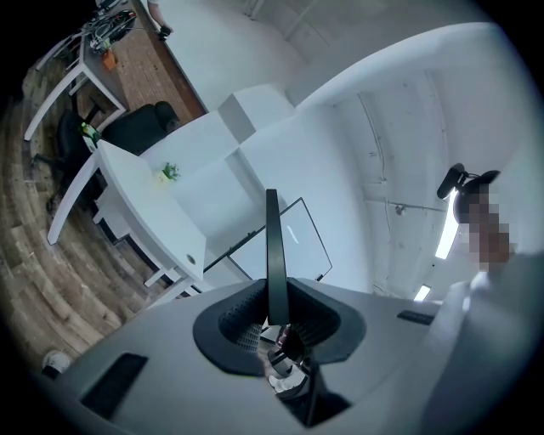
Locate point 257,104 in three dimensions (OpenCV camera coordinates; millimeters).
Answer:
(-132, -923, 856)

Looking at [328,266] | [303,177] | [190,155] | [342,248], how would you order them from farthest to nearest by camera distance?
[342,248], [328,266], [303,177], [190,155]

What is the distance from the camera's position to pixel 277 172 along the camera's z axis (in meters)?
1.231

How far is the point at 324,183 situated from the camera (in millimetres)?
1522

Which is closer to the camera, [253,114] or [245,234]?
[253,114]

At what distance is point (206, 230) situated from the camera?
1160 mm

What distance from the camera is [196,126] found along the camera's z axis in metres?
0.824

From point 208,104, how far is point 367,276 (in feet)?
14.270

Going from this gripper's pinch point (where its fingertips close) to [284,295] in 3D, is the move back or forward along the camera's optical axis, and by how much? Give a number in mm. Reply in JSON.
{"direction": "back", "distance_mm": 19}

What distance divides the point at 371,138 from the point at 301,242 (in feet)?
5.501

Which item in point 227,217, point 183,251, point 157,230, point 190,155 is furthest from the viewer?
point 227,217

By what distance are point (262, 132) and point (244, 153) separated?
0.240 metres

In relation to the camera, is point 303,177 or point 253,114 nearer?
point 253,114

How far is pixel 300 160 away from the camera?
1.324 meters

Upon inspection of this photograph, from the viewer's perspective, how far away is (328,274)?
1.894 meters

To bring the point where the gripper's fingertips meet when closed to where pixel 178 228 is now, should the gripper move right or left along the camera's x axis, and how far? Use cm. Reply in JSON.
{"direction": "left", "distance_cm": 55.1}

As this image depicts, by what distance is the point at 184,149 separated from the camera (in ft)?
2.689

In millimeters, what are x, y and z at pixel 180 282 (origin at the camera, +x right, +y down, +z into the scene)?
(-432, 309, 485)

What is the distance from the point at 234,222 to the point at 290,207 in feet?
1.882

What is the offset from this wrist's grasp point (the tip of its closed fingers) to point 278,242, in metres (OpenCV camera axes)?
(-0.003, -0.031, 0.002)

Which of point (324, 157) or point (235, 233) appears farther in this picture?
point (324, 157)

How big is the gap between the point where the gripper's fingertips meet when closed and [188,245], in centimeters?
71.2

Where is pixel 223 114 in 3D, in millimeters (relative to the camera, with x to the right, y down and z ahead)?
(-415, -867, 875)

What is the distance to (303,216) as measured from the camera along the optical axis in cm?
126.1

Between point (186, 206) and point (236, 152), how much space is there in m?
0.698

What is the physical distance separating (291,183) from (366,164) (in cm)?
132.2

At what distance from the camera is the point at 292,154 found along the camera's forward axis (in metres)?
1.272
